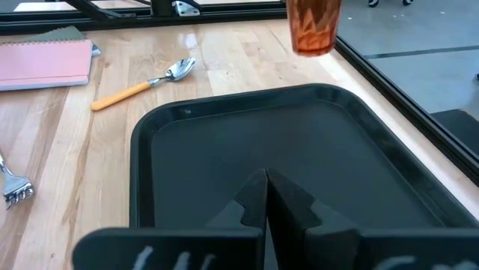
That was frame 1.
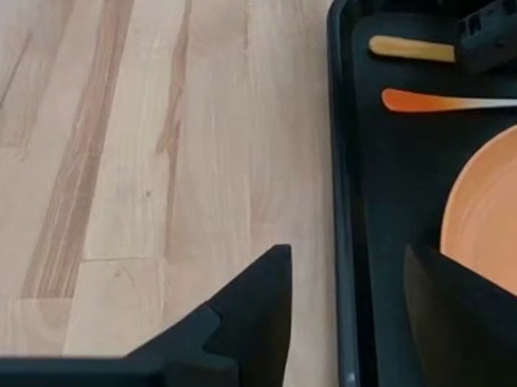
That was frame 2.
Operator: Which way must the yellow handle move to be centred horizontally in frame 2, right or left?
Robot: left
